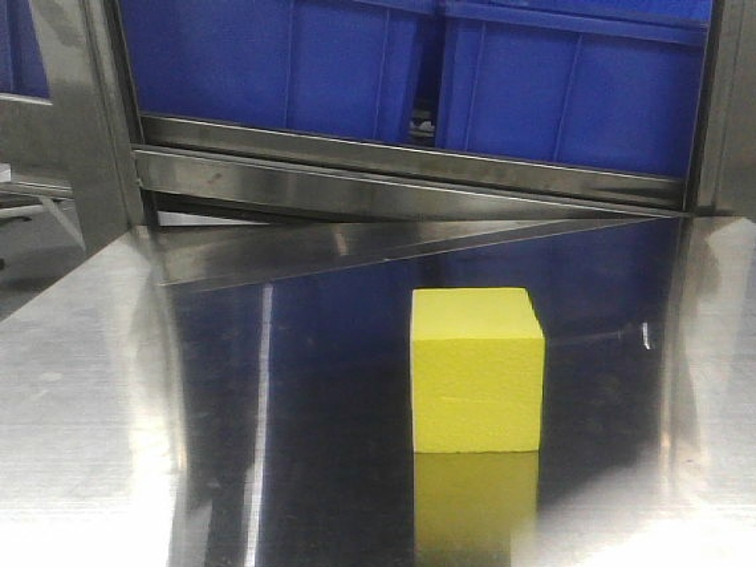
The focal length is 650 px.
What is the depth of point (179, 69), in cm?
71.2
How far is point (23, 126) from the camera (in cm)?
68.0
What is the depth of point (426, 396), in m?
0.30
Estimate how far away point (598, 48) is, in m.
0.68
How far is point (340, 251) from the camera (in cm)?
69.4
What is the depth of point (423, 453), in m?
0.31
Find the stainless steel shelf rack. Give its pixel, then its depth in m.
(100, 195), 0.658 m
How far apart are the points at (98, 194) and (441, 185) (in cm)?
35.0
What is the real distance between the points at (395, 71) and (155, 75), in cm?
26.4
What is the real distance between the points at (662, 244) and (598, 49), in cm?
23.3
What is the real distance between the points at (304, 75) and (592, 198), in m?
0.34
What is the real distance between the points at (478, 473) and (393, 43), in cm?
54.4
